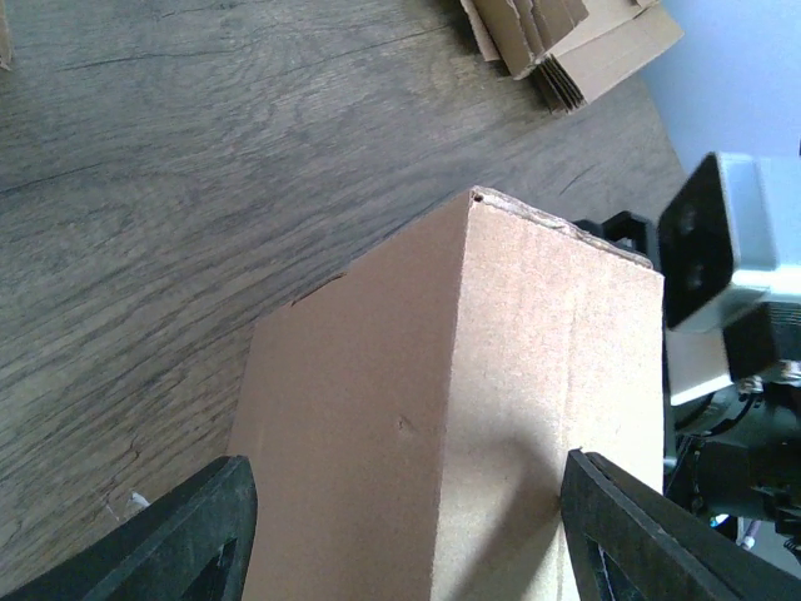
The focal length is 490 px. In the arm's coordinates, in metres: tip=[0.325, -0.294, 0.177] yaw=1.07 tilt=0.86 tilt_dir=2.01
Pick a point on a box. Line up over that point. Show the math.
Box: pixel (421, 395)
Going straight down, the gripper lands at: (408, 483)
Offset right in the picture ≈ 0.004 m
Offset up in the picture ≈ 0.018 m
Picture right, in the arm's axes = (cos(yaw), sin(yaw)) = (cos(1.07), sin(1.07)) = (0.480, 0.877)
Picture up, in the arm's axes = (-sin(yaw), cos(yaw)) = (-0.877, 0.480)
Move = offset right * picture right + offset up * picture up = 0.004 * (0.480, 0.877) + 0.018 * (-0.877, 0.480) = (-0.014, 0.012) m
Target = tip + move = (0.325, -0.294) + (-0.014, 0.012) = (0.311, -0.282) m
Length of the move = sqrt((-0.014)^2 + 0.012^2) = 0.018 m
Already lined up (within 0.02 m)? 0.018 < 0.02, so yes
